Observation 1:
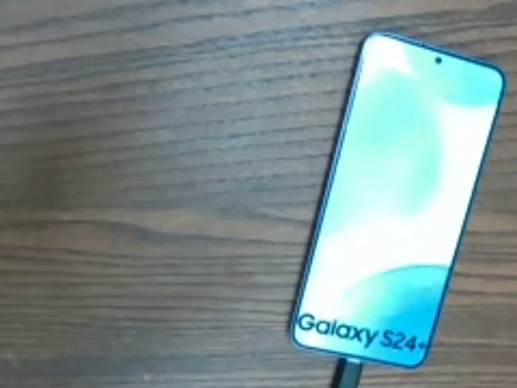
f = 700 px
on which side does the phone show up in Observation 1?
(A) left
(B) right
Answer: (B)
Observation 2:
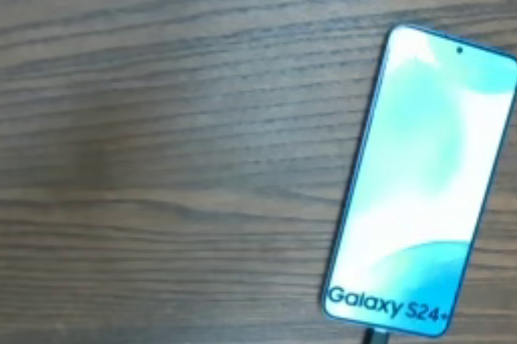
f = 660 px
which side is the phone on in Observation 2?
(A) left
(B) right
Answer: (B)
